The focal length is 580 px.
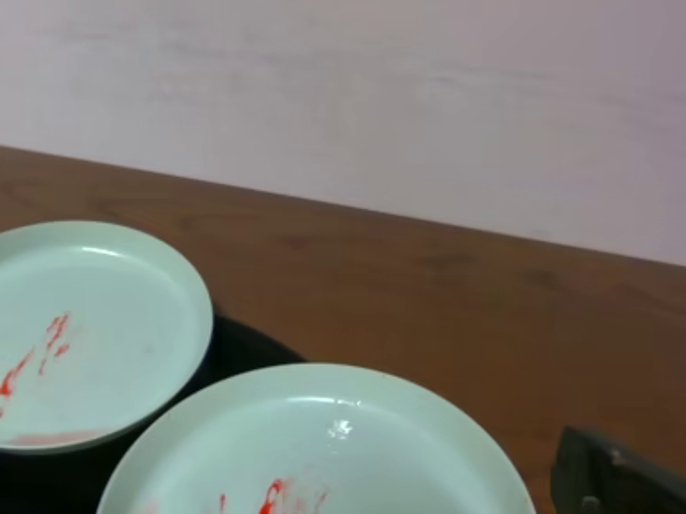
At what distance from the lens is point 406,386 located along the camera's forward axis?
313 millimetres

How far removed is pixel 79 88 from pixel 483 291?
459 mm

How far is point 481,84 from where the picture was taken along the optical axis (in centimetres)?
54.9

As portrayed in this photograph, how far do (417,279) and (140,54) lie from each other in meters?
0.356

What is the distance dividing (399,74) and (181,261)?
288mm

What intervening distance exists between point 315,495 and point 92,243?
0.237 meters

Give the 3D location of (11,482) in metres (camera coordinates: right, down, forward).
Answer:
(-0.161, 0.111, 0.257)

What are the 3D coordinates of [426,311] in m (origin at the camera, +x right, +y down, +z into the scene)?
(0.062, 0.042, 0.463)

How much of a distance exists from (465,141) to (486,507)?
1.244 ft

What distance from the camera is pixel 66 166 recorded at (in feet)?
2.005

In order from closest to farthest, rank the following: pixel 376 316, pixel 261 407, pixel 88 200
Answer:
1. pixel 261 407
2. pixel 376 316
3. pixel 88 200

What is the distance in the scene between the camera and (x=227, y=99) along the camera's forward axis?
1.905 ft

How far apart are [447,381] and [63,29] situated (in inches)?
20.07

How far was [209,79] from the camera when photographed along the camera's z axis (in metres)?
0.573

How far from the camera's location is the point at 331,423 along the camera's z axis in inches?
12.07

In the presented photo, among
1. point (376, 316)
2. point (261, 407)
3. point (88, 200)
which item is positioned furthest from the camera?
point (88, 200)

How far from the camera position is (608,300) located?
52.1 cm

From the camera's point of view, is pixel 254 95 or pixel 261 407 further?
pixel 254 95

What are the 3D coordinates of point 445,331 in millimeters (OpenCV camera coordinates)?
(73, 55, 442)

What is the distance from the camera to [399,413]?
31.0 centimetres

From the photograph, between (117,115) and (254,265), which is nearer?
(254,265)

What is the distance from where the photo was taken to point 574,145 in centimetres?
56.5
